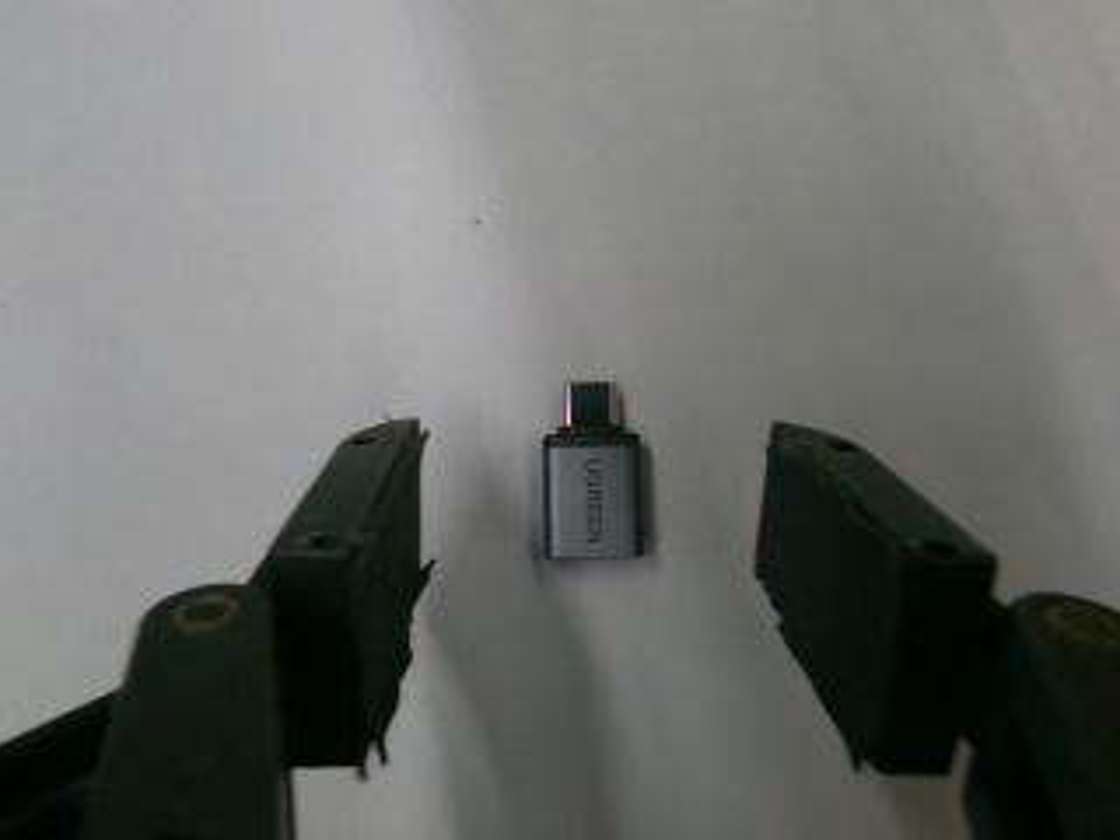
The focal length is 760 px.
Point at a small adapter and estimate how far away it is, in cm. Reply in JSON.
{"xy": [593, 449], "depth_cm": 11.2}
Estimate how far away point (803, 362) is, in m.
0.120
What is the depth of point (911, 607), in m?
0.066
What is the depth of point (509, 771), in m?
0.111
